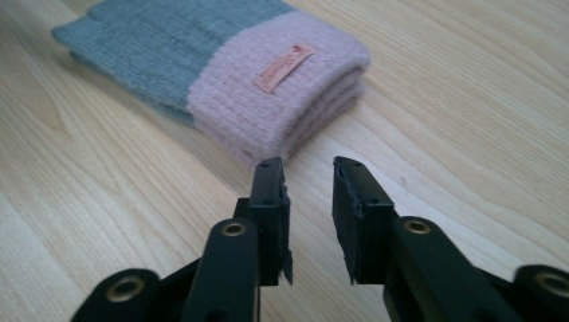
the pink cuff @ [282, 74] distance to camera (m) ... 0.129
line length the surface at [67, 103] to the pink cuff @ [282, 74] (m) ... 0.127
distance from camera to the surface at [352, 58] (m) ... 0.135
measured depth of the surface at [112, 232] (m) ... 0.136
